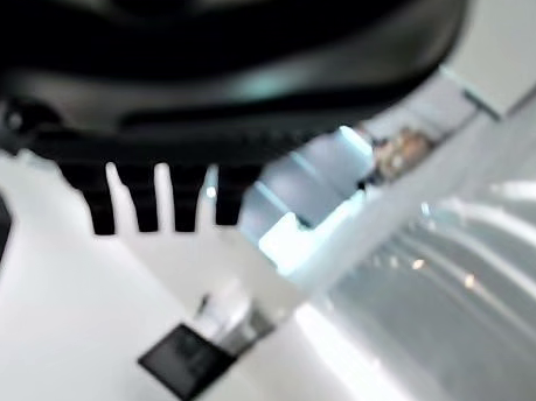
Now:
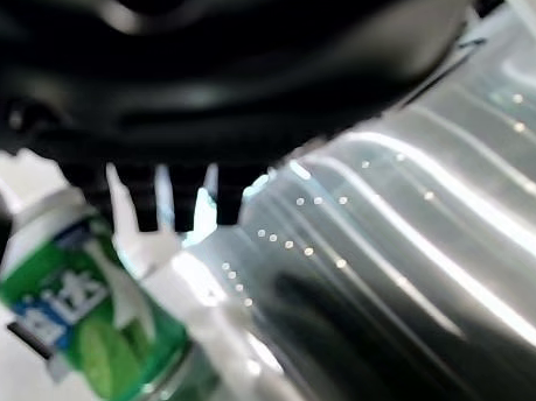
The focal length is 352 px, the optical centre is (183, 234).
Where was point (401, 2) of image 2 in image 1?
on the gripper
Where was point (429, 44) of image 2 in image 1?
on the gripper
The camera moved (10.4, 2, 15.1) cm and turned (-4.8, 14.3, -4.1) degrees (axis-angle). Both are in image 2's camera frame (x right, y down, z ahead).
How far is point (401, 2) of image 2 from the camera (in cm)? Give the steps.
Same point in image 1: it moves with the camera, so can't triangulate
Depth by eye ≈ 4.5 cm
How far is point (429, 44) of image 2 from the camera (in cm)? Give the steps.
Same point in image 1: it moves with the camera, so can't triangulate
Depth by eye ≈ 5.2 cm
